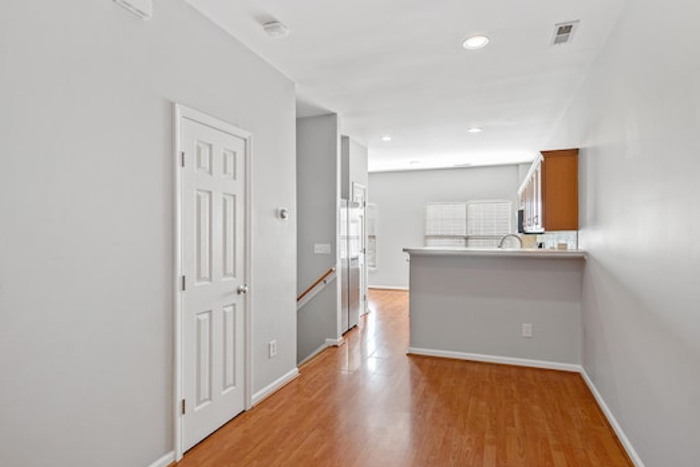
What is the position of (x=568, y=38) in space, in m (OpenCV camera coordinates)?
(1.63, -1.46, 2.80)

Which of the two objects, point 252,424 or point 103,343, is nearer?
point 103,343

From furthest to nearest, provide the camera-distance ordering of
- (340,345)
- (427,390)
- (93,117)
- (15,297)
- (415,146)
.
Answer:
(415,146), (340,345), (427,390), (93,117), (15,297)

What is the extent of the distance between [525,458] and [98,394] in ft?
7.96

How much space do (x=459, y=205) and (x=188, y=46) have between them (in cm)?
708

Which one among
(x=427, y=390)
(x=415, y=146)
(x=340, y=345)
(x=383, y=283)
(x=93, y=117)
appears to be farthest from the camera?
(x=383, y=283)

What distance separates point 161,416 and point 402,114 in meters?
3.94

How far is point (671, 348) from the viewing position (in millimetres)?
1765

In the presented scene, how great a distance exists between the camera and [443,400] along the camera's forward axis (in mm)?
3211

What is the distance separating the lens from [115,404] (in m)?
2.04

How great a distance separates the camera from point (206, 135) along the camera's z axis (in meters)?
2.62

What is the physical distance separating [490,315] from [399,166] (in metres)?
5.09

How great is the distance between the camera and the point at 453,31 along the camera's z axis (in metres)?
2.73

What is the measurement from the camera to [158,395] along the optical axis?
7.55ft

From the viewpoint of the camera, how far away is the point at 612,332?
107 inches

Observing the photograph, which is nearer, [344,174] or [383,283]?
[344,174]

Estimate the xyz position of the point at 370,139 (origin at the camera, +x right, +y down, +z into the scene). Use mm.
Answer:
(323, -1492, 6066)

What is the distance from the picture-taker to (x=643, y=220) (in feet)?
6.81

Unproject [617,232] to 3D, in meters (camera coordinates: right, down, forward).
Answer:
(1.79, -0.01, 2.53)

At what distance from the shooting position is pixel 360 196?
19.7 ft

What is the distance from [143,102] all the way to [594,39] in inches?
124

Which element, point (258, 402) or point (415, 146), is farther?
point (415, 146)

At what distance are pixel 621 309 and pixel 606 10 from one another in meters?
1.95
